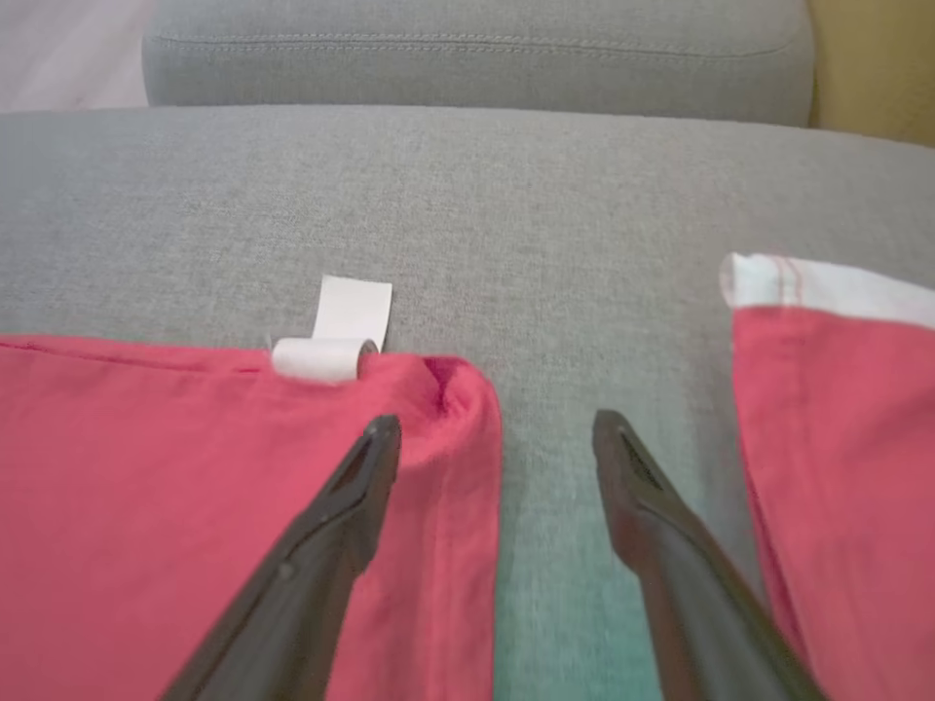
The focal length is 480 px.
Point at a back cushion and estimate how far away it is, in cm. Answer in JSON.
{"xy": [467, 49], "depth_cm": 33.2}
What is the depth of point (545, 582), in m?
0.133
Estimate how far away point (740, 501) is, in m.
0.142
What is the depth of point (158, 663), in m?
0.125
